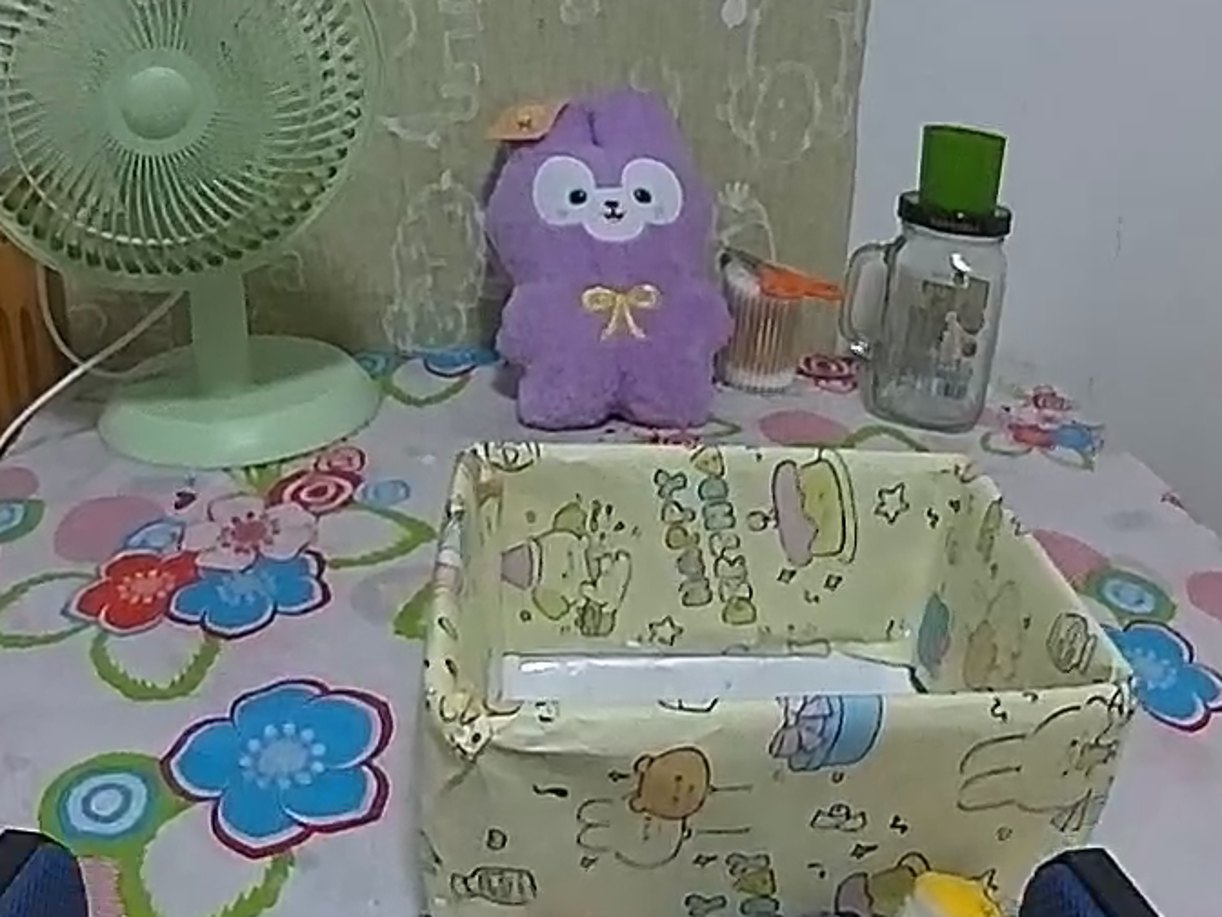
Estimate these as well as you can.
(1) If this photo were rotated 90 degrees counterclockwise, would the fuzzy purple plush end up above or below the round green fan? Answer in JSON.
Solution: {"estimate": "above"}
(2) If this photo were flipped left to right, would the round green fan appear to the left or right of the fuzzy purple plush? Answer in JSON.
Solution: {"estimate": "right"}
